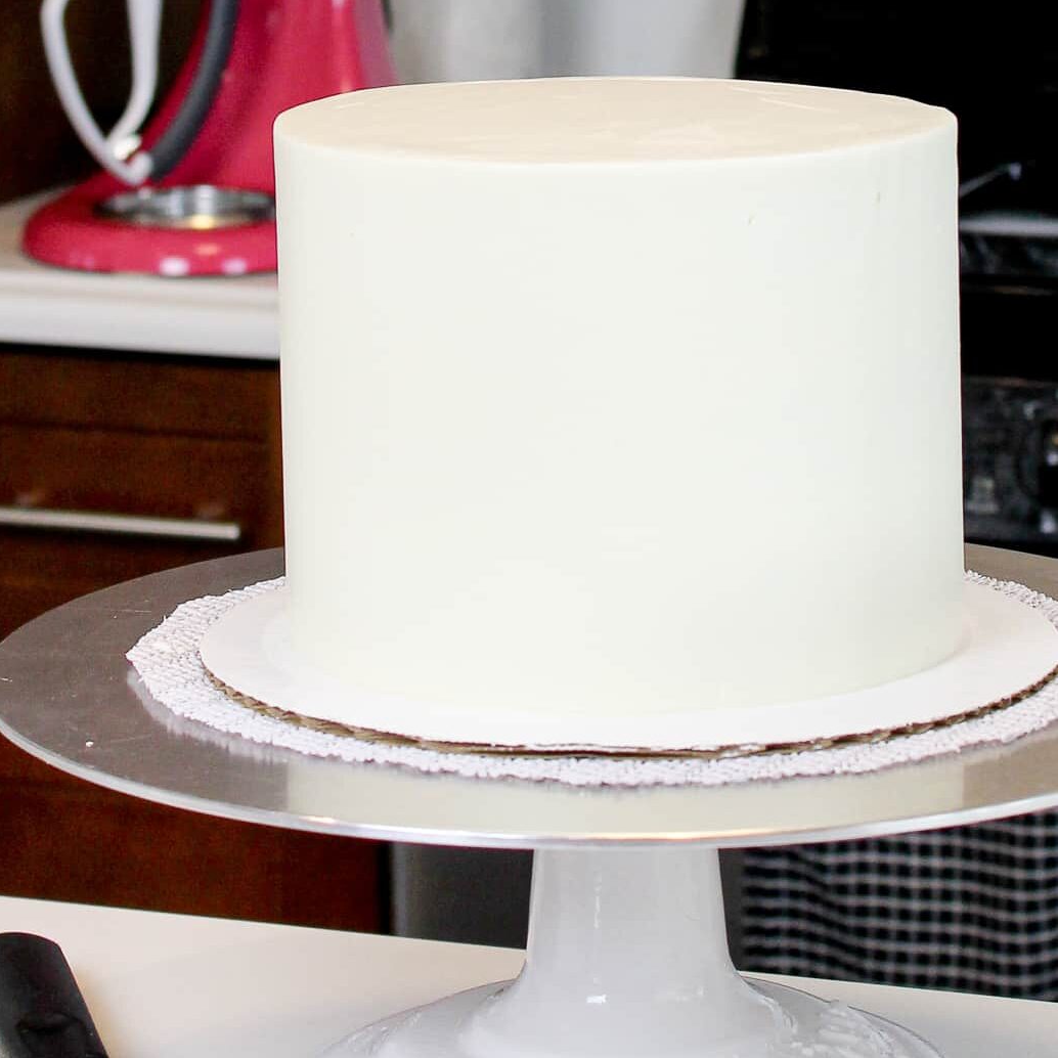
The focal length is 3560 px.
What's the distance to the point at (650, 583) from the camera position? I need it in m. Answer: 0.986 m
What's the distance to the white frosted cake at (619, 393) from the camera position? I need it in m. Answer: 0.979 m
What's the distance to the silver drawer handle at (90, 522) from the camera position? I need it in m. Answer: 1.642 m
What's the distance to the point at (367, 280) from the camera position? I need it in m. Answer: 0.998 m
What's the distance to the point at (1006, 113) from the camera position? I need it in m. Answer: 1.917 m
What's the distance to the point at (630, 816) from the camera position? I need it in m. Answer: 0.937 m
